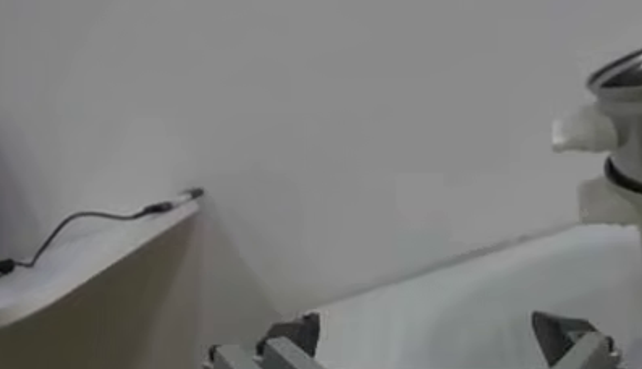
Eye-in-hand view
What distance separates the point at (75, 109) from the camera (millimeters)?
811 mm from the camera.
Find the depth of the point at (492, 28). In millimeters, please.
Looks like 653 mm.
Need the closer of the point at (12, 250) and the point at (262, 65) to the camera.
The point at (262, 65) is in front.
